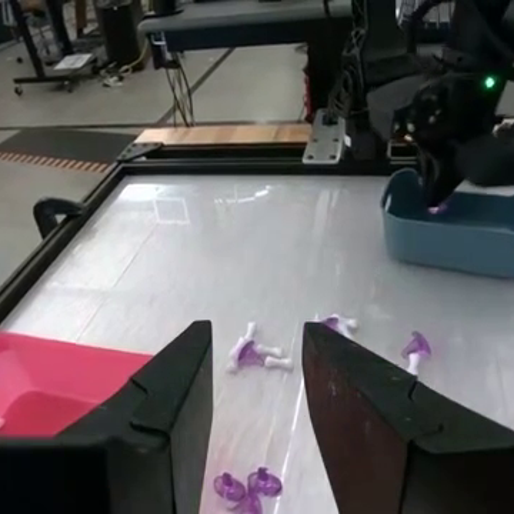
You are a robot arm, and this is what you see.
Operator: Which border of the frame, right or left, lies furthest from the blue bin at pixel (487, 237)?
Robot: left
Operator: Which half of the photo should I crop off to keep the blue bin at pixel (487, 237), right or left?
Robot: left
